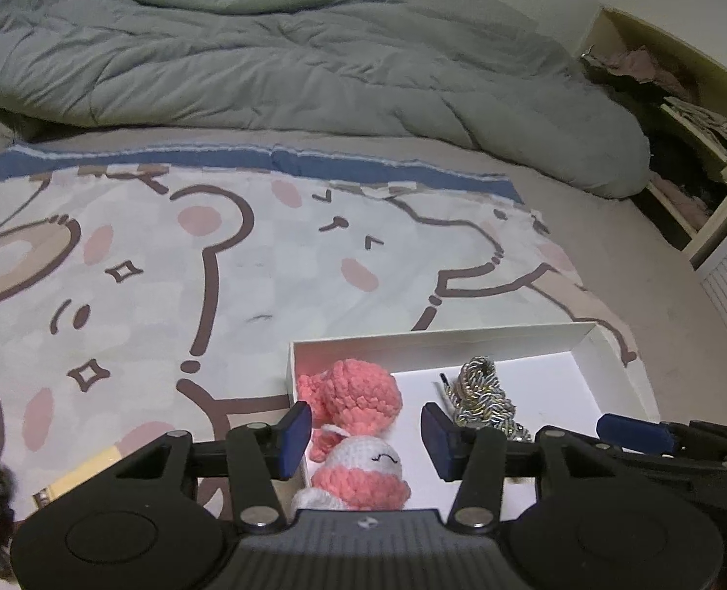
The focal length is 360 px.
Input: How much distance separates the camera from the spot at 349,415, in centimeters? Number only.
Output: 20.6
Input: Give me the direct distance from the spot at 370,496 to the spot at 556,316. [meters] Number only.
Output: 0.324
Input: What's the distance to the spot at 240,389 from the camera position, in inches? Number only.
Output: 9.4
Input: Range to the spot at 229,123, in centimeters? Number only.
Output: 50.3
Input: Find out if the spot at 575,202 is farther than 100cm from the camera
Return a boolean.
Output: False
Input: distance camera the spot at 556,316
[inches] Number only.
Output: 15.1
